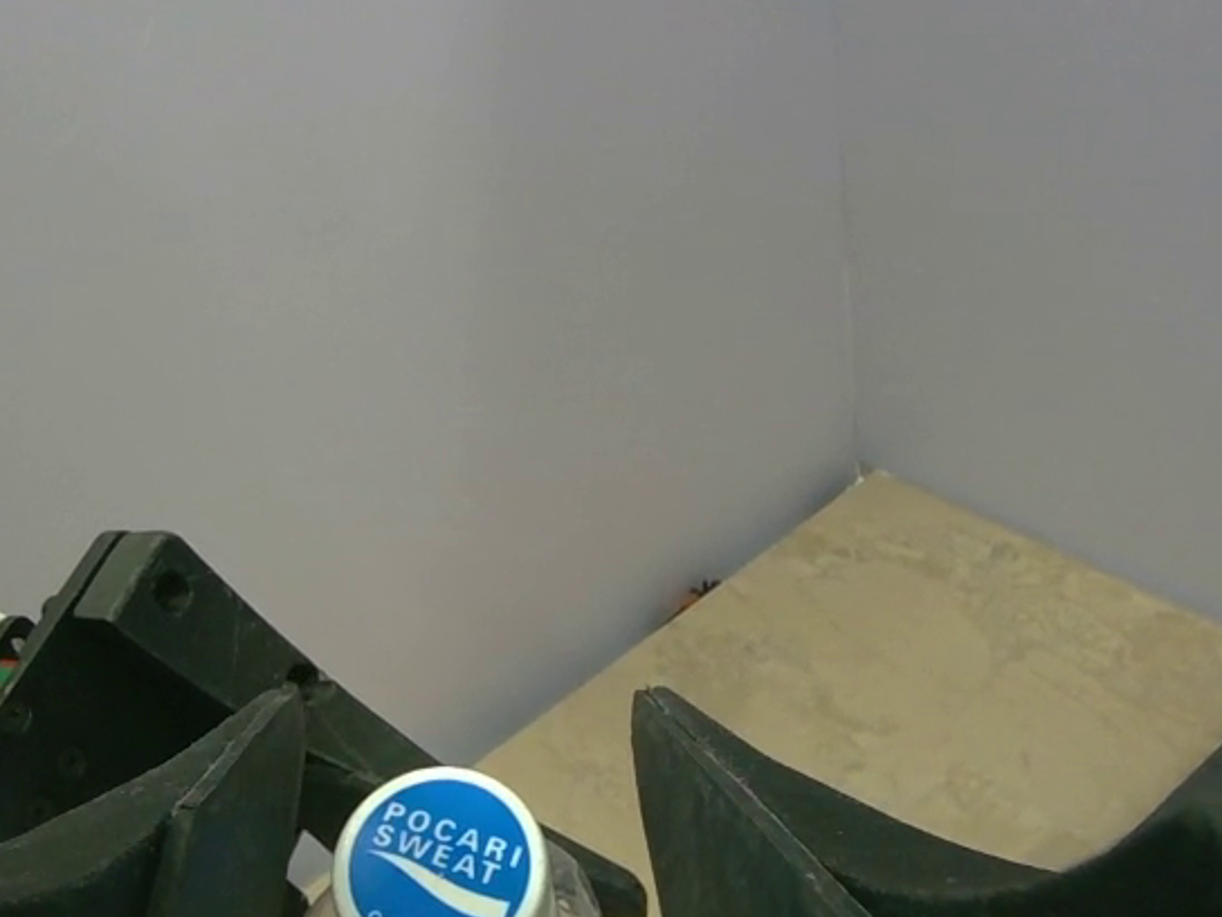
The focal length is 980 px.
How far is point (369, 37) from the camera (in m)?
0.560
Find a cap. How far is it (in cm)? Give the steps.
Location: (441, 864)
Endpoints: (333, 885), (549, 885)
Span in the image = 549 - 333 = 216 px
True span ≈ 2.9 cm
Distance = focal length * true span / span in the image = 980 * 2.9 / 216 = 13.2 cm
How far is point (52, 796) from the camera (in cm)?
17.4
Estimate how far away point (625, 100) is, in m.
0.662
